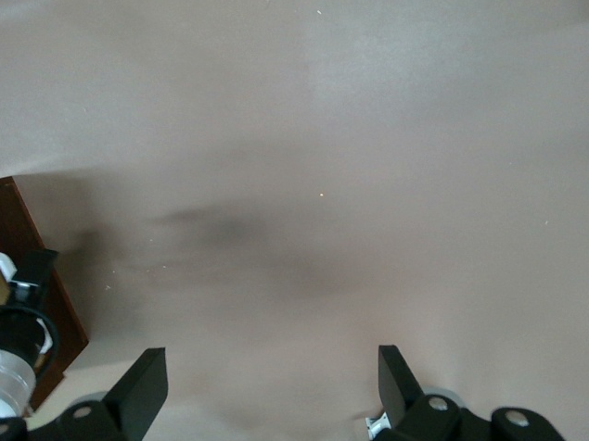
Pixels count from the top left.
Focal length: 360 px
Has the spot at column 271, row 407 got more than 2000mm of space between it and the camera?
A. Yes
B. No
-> B
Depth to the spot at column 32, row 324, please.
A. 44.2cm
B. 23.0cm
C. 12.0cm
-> A
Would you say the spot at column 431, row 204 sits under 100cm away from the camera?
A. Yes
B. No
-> A
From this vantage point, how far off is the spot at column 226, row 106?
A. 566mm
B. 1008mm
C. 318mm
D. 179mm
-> A
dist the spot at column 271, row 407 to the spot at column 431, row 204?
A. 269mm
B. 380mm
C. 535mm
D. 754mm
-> C
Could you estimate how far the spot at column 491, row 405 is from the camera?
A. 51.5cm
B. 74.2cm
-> B
